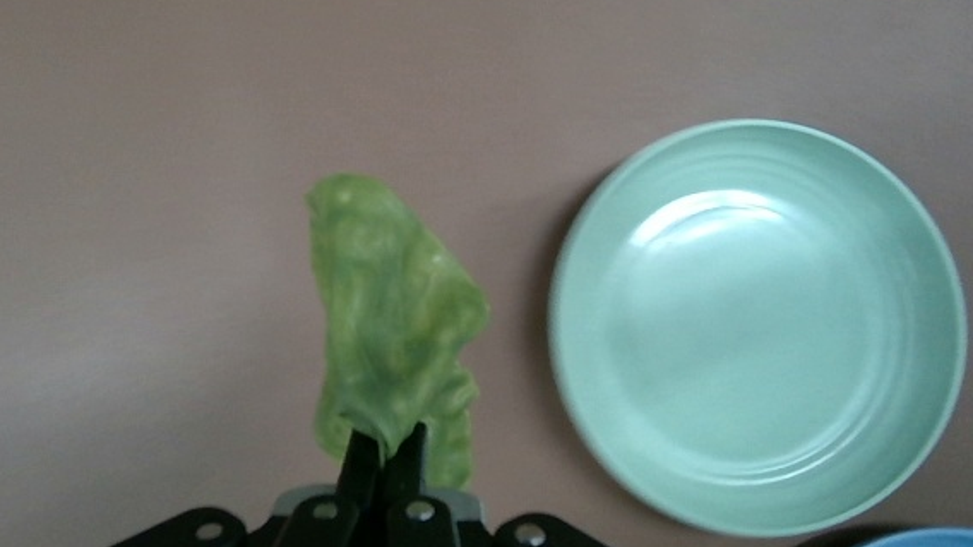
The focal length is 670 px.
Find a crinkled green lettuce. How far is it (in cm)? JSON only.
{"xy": [391, 307], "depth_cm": 16.0}
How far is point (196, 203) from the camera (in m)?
0.34
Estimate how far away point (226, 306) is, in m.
0.34
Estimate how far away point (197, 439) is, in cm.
33.4
